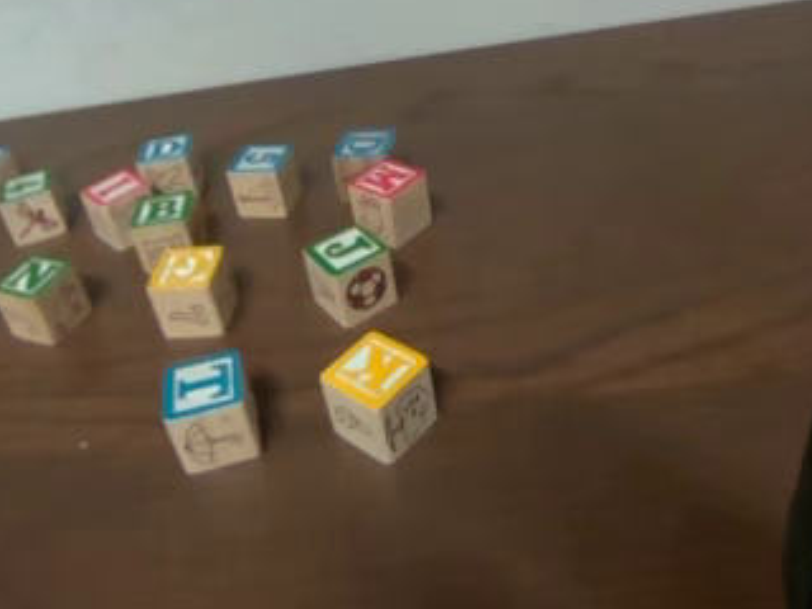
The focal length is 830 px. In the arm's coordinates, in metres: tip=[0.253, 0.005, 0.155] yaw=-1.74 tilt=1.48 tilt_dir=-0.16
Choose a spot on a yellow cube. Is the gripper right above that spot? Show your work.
Yellow cube: at (376, 397)
Where the gripper would land: below the image
Error right in the image ≈ -0.020 m
Error up in the image ≈ 0.152 m
Image right, in the arm's axes = (cos(yaw), sin(yaw)) = (cos(-1.74), sin(-1.74)) = (-0.168, -0.986)
Image up, in the arm's axes = (-sin(yaw), cos(yaw)) = (0.986, -0.168)
Move = error right * image right + error up * image up = -0.020 * (-0.168, -0.986) + 0.152 * (0.986, -0.168) = (0.153, -0.006) m
Goal = tip + move = (0.253, 0.005) + (0.153, -0.006) = (0.406, -0.001) m
Distance to move = sqrt(0.153^2 + (-0.006)^2) = 0.153 m
Lined up (within 0.02 m)? 0.153 >= 0.02, so no
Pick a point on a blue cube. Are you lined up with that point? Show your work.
Blue cube: at (209, 412)
Where the gripper would land: below the image
Error right in the image ≈ -0.081 m
Error up in the image ≈ 0.155 m
Image right, in the arm's axes = (cos(yaw), sin(yaw)) = (cos(-1.74), sin(-1.74)) = (-0.168, -0.986)
Image up, in the arm's axes = (-sin(yaw), cos(yaw)) = (0.986, -0.168)
Move = error right * image right + error up * image up = -0.081 * (-0.168, -0.986) + 0.155 * (0.986, -0.168) = (0.166, 0.054) m
Goal = tip + move = (0.253, 0.005) + (0.166, 0.054) = (0.419, 0.059) m
Distance to move = sqrt(0.166^2 + 0.054^2) = 0.175 m
Lined up (within 0.02 m)? 0.175 >= 0.02, so no
